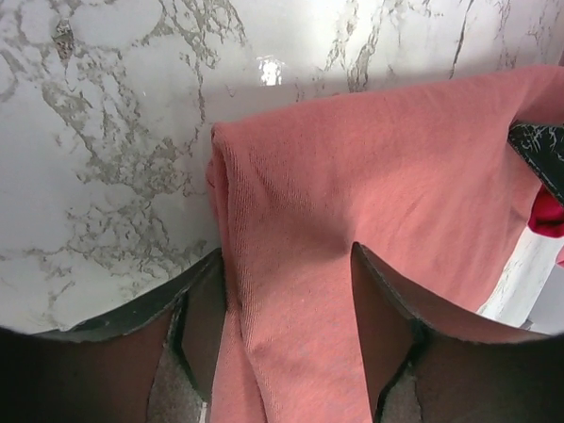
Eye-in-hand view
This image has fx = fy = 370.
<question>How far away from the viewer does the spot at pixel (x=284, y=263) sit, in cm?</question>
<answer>13.7 cm</answer>
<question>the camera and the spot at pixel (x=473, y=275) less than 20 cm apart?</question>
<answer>no</answer>
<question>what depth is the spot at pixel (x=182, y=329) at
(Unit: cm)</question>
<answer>8.8 cm</answer>
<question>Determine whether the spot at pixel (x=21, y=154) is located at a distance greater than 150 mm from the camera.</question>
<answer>no</answer>
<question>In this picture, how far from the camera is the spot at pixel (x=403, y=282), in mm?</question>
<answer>100 mm</answer>
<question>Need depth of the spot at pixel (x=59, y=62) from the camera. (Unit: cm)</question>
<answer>9.3 cm</answer>
